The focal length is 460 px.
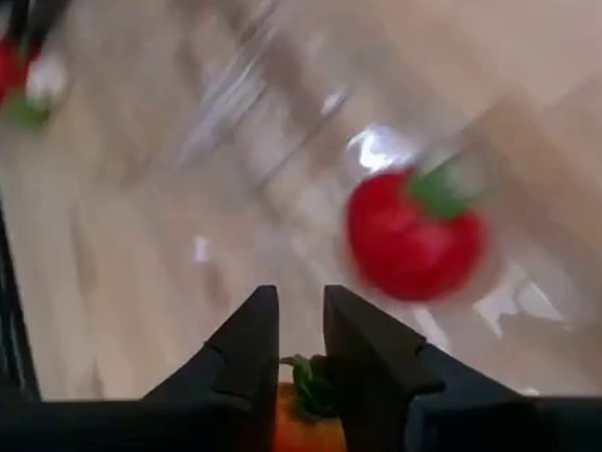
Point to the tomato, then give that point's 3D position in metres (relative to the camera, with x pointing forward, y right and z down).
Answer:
(411, 235), at (0.229, 0.053, 0.005)

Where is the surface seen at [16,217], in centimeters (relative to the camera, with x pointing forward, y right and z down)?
(53.5, -34.9, -1.0)

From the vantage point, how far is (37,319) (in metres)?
0.471

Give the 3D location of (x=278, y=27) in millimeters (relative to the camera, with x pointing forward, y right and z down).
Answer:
(362, -18, -157)

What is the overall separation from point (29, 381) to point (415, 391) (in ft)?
1.690

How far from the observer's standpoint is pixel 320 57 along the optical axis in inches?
13.21

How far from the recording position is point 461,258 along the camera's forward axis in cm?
22.7

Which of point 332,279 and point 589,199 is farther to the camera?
point 332,279

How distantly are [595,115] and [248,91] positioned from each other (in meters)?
0.234

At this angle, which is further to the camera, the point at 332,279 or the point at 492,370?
the point at 332,279

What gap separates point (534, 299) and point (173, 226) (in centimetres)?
27.2

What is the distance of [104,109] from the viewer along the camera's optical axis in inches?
18.65

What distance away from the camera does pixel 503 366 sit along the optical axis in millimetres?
241

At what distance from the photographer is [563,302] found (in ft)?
0.764

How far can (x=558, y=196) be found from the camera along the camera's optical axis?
24.2cm

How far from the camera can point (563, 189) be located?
242 mm

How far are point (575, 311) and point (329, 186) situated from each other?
0.510ft

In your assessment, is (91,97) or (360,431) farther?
(91,97)
